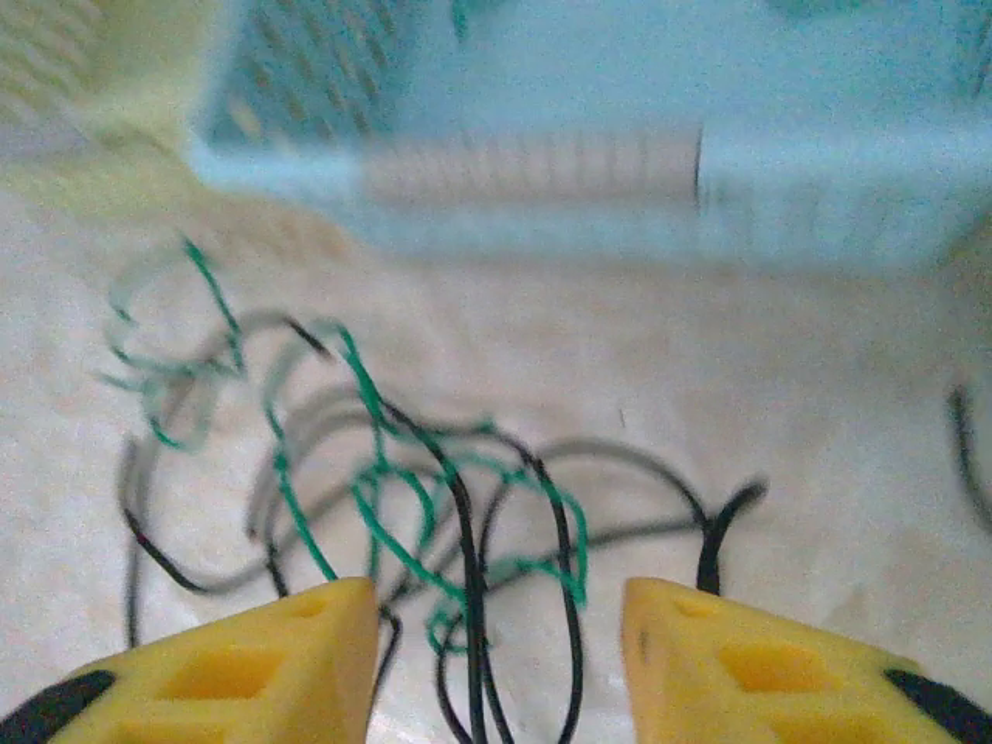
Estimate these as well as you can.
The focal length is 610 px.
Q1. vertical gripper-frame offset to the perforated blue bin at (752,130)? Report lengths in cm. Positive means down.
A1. -6.5

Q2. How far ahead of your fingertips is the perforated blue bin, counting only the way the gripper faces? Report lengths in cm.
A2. 5.2

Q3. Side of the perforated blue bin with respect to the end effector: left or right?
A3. right

